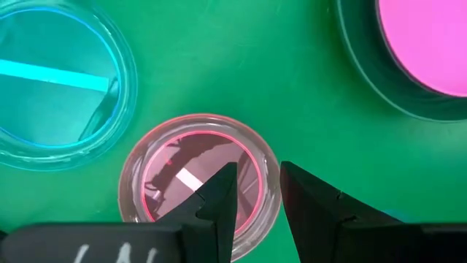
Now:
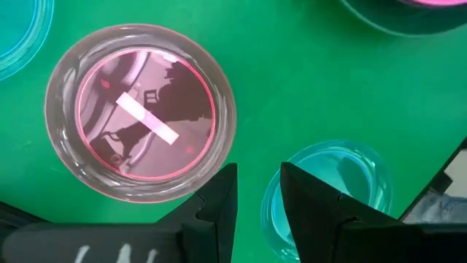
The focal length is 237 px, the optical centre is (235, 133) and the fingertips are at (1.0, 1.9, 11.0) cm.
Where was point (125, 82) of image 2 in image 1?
[185, 159]
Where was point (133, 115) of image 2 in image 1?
[189, 186]
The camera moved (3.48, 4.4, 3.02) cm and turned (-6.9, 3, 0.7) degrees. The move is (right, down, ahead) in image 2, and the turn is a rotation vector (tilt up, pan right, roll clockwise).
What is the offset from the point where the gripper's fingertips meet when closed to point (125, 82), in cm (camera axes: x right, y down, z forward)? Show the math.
In image 1: (185, 159)
Lens distortion: small
Without the rotation = (185, 159) rotated by (6.9, -3, -0.7) degrees = (172, 131)
Parallax in y = 131 - 82 = 49 px
Pixels from centre = 131 - 133 = -2 px
Depth = (focal length × move down - pixels from centre × move ahead) / parallax = (237 × 4.4 - (-2) × 3.02) / 49 = (1042.8 - (-6.04)) / 49 = 1048.84 / 49 = 21.4 cm
Right of the camera = (x - centre x) × depth / focal length = (125 - 235) × 21.4 / 237 = -9.9 cm
Down from the camera = (y - centre y) × depth / focal length = (82 - 133) × 21.4 / 237 = -4.6 cm
Offset = (right, down, depth) - fingertips = (-9.9, -4.6, 21.4) - (1.0, 1.9, 11.0) = (-10.9, -6.5, 10.4) cm
Between the fingers? no
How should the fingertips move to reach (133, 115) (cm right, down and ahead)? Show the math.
In image 1: (189, 186)
Lens distortion: small
Without the rotation = (189, 186) rotated by (6.9, -3, -0.7) degrees = (177, 158)
Parallax in x = 177 - 133 = 44 px
Pixels from centre = 177 - 235 = -58 px
Depth = (focal length × move right - pixels from centre × move ahead) / parallax = (237 × 3.48 - (-58) × 3.02) / 44 = (824.76 - (-175.16)) / 44 = 999.92 / 44 = 22.7 cm
Right of the camera = (x - centre x) × depth / focal length = (133 - 235) × 22.7 / 237 = -9.8 cm
Down from the camera = (y - centre y) × depth / focal length = (115 - 133) × 22.7 / 237 = -1.7 cm
Offset = (right, down, depth) - fingertips = (-9.8, -1.7, 22.7) - (1.0, 1.9, 11.0) = (-10.8, -3.6, 11.7) cm
Between the fingers? no
